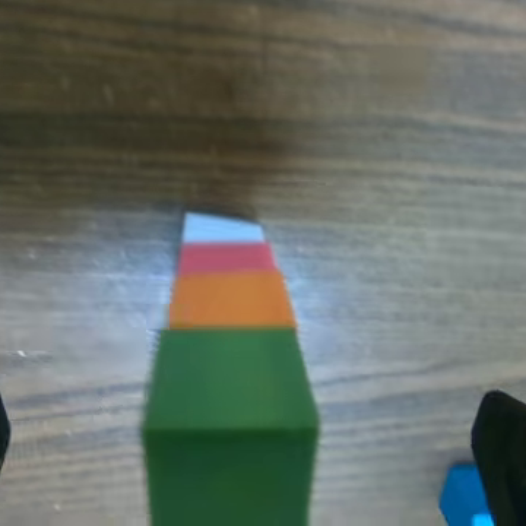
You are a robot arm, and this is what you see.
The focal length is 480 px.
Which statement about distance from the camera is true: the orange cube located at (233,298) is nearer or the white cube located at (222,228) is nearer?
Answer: the orange cube is nearer
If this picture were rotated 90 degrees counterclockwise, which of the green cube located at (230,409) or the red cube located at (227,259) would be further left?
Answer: the red cube
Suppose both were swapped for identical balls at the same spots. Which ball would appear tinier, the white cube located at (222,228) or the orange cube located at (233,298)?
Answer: the white cube
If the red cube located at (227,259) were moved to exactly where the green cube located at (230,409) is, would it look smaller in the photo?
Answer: no
